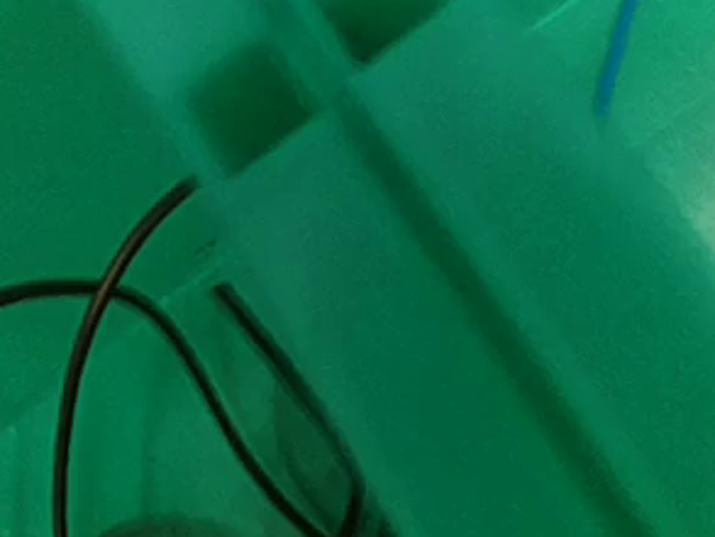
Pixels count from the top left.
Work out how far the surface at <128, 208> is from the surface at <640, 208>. 0.074 m
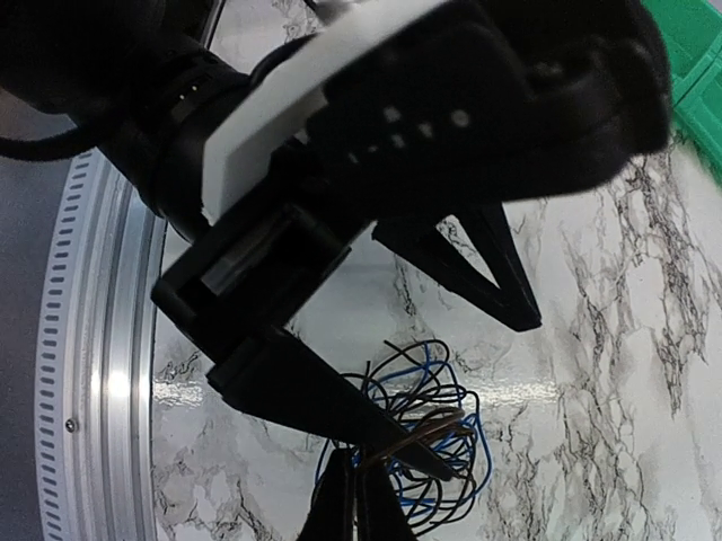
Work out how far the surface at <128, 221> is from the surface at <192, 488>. 0.207 m
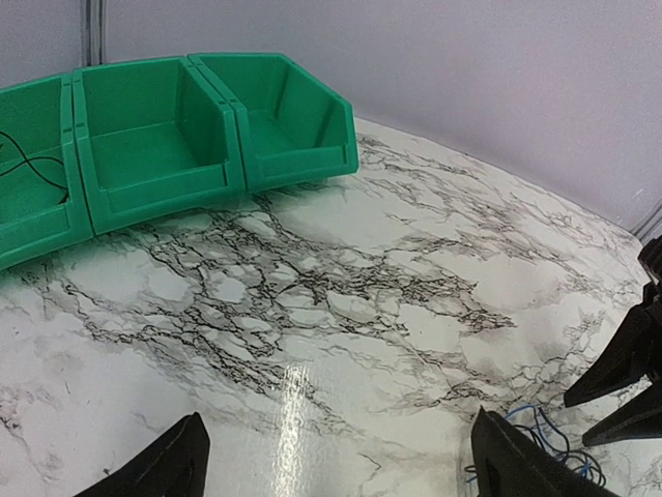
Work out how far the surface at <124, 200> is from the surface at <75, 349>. 0.105 m
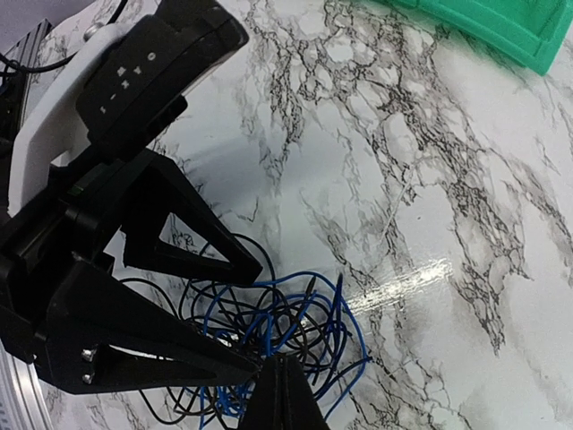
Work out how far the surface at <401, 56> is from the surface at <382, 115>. 0.063 m
